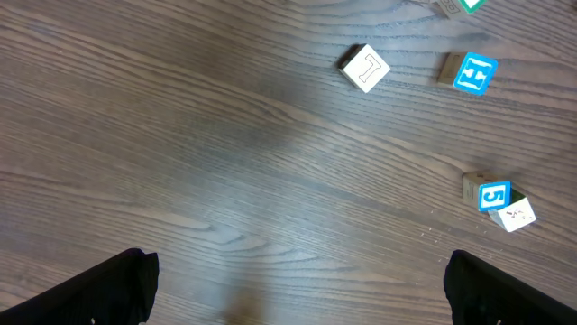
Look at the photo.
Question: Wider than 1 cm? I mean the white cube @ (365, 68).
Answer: Yep

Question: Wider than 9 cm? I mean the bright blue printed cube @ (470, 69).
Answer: Nope

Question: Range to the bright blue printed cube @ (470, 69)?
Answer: 25.1 cm

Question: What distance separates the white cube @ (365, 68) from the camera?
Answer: 25.3 cm

